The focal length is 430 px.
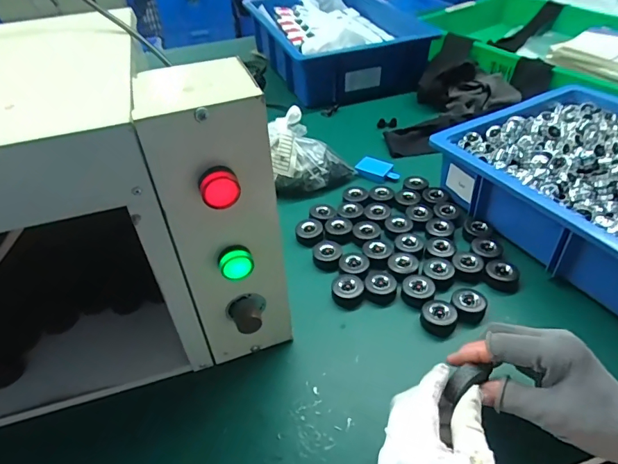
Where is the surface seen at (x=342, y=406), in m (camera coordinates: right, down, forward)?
(0.032, 0.167, 0.417)

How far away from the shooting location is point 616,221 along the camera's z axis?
0.50 m

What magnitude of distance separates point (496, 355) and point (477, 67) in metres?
0.67

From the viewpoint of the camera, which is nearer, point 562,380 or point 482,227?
point 562,380

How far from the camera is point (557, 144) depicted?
1.961ft

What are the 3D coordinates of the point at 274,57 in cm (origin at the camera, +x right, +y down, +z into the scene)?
(-7.2, -36.4, 90.6)

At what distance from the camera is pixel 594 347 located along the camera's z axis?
45.6 cm

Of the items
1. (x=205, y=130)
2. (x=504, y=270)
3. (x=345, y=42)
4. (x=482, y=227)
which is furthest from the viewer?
(x=345, y=42)

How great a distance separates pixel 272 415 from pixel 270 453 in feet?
0.11

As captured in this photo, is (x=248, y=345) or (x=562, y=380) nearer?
(x=562, y=380)

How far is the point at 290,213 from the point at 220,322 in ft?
0.77

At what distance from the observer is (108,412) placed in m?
0.42

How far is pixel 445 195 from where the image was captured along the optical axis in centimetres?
62.6

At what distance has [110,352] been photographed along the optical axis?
1.490 feet

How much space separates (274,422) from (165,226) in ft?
0.70

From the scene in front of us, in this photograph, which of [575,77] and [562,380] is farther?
[575,77]

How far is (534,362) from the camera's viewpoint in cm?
34.2

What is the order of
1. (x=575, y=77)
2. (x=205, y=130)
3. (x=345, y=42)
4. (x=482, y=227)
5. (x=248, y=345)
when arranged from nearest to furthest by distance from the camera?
(x=205, y=130), (x=248, y=345), (x=482, y=227), (x=575, y=77), (x=345, y=42)

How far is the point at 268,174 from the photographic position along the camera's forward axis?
326 millimetres

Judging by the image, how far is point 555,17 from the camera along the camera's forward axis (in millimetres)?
1018

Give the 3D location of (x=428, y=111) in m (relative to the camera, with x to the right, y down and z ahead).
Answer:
(0.229, -0.230, 0.831)

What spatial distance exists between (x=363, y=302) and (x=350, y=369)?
0.276 feet

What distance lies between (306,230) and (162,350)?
23.6cm
